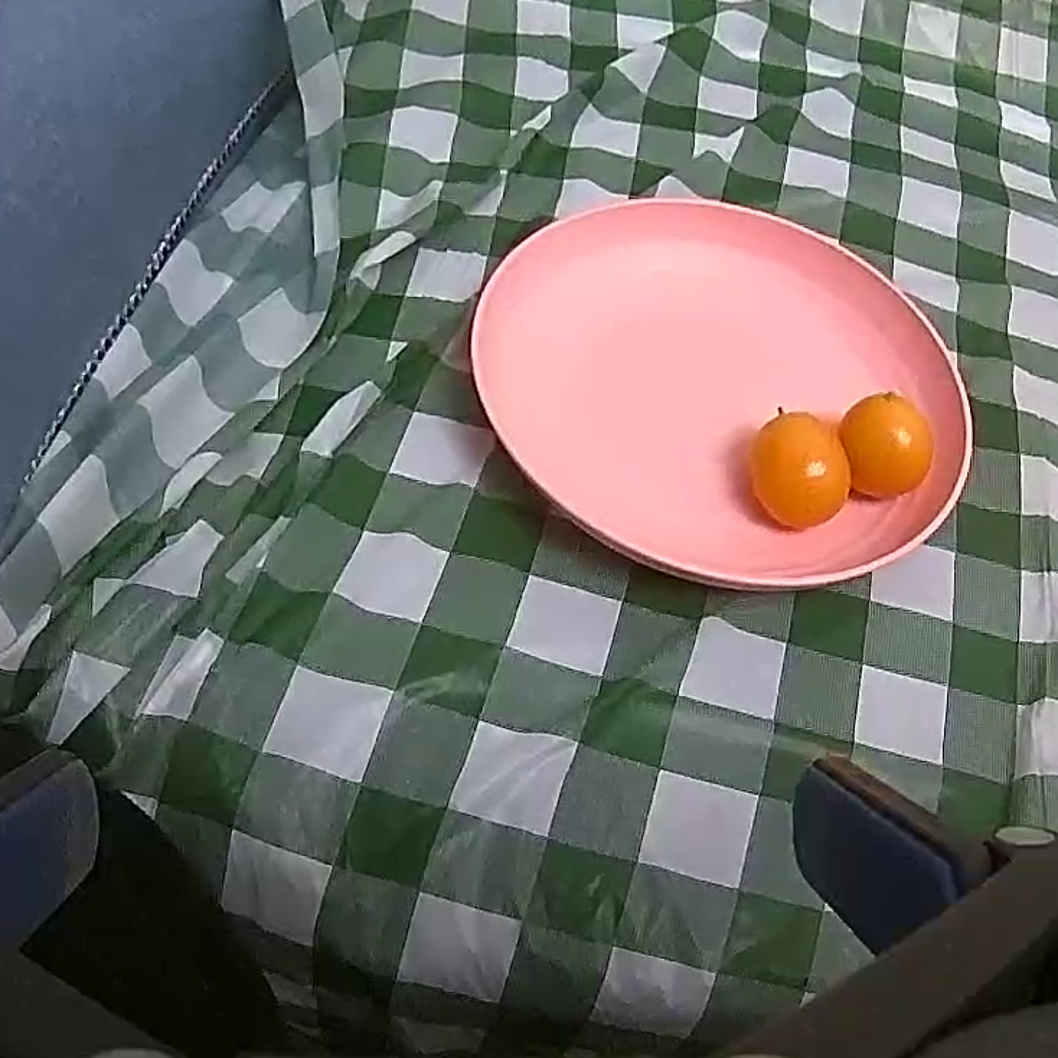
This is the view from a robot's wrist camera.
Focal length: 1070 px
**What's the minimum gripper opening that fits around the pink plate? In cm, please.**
around 19.6 cm

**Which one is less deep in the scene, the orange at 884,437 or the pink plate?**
the orange

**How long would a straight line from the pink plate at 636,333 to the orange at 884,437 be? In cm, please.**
around 11.0 cm

